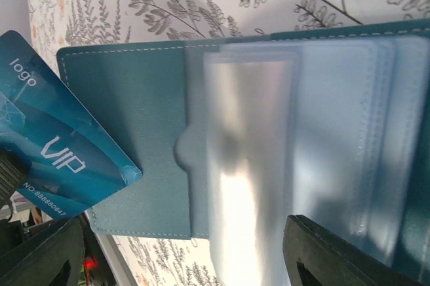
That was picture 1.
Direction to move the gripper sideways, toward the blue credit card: left.
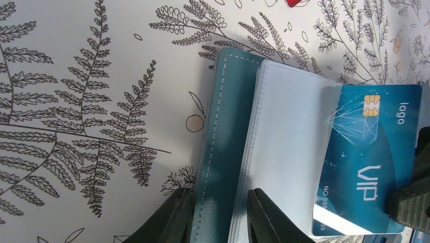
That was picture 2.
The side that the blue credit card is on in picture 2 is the right.
